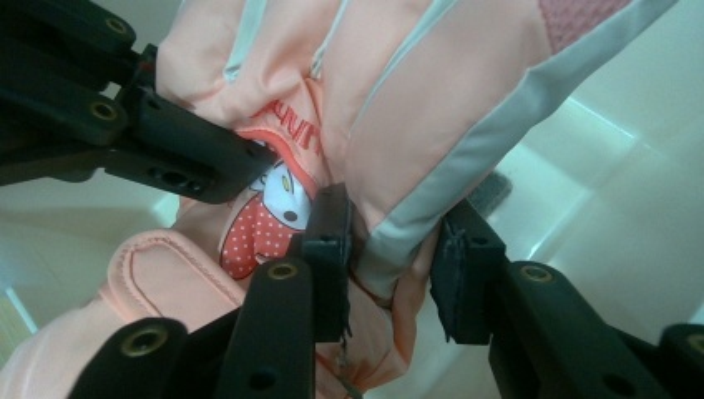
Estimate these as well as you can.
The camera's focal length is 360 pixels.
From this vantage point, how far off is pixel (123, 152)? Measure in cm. 8.2 cm
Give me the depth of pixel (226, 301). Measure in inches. 3.2 in
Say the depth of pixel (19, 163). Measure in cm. 6.3 cm
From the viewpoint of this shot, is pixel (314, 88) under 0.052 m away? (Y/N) N
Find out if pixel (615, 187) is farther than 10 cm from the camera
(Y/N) Y
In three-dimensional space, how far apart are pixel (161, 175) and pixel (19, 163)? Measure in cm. 2.7 cm
